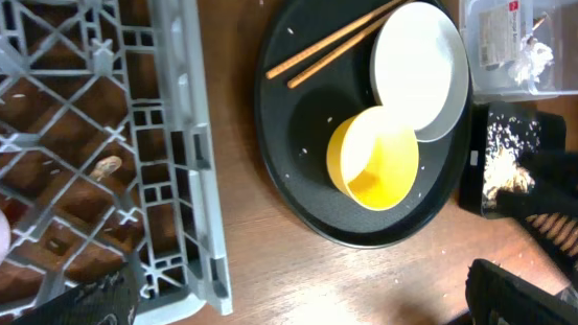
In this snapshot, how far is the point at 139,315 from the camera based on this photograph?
0.966 feet

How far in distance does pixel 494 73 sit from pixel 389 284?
34.5cm

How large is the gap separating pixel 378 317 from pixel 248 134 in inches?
12.31

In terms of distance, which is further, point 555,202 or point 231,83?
point 231,83

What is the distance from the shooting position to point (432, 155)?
496 millimetres

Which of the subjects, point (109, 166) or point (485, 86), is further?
point (485, 86)

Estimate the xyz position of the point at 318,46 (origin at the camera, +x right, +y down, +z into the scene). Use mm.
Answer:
(34, -134, 388)

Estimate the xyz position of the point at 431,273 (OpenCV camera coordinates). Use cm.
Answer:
(21.8, 17.0, 51.1)

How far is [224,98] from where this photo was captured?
34.4 cm

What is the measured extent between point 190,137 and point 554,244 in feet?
0.859

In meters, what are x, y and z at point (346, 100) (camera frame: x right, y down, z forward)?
(0.071, -0.076, 0.415)

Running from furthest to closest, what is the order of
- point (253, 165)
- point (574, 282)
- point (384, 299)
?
point (384, 299) > point (253, 165) > point (574, 282)

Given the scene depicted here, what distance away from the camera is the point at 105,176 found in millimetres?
293

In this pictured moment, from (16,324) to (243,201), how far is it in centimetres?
29.4

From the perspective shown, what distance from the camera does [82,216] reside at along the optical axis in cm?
29.2

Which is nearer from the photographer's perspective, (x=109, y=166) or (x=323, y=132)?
(x=109, y=166)

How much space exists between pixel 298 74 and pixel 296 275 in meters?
0.230

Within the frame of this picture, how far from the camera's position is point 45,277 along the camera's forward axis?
26.7cm

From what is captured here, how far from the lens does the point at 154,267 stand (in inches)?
12.09

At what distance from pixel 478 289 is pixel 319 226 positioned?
0.307 metres

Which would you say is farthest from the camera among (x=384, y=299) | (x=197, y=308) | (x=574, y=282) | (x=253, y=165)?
(x=384, y=299)

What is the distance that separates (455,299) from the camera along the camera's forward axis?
1.780 feet

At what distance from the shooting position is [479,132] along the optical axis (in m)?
0.504
